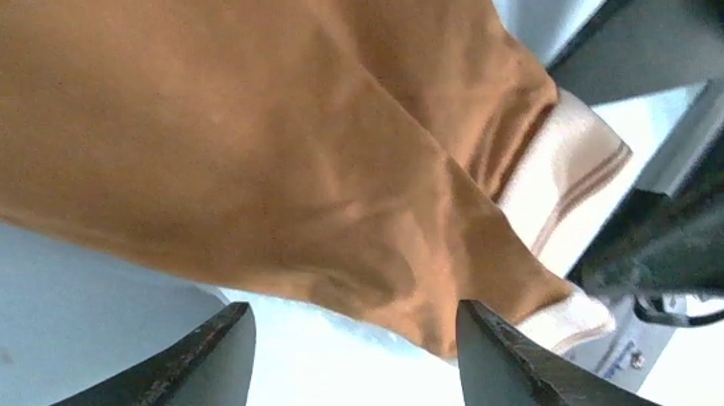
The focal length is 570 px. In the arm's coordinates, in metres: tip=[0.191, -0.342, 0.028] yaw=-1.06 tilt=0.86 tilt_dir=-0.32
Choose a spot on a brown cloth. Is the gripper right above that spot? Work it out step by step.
Brown cloth: pixel (237, 101)
Spot straight below the gripper: (331, 305)
Gap right in the picture: about -0.023 m
Gap up in the picture: about 0.054 m
Picture right, in the arm's axes = (cos(yaw), sin(yaw)) = (cos(-1.06), sin(-1.06)) = (0.489, -0.872)
Picture up, in the arm's axes = (-sin(yaw), cos(yaw)) = (0.872, 0.489)
Move = gap right * picture right + gap up * picture up = -0.023 * (0.489, -0.872) + 0.054 * (0.872, 0.489) = (0.036, 0.046) m
New position = tip + move = (0.191, -0.342) + (0.036, 0.046) = (0.227, -0.296) m
Distance to move = sqrt(0.036^2 + 0.046^2) = 0.058 m
Lined up (within 0.02 m)? 0.058 >= 0.02, so no
